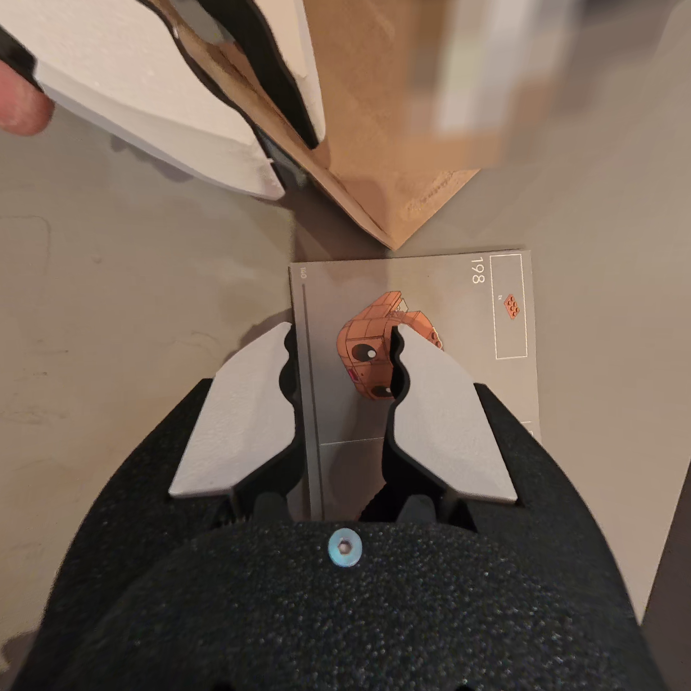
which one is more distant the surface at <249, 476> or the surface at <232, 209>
The surface at <232, 209>.
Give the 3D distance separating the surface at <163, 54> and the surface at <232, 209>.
About 0.085 m.
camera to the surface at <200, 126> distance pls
About 0.072 m.
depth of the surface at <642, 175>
About 0.161 m.
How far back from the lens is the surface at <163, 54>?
About 0.064 m.
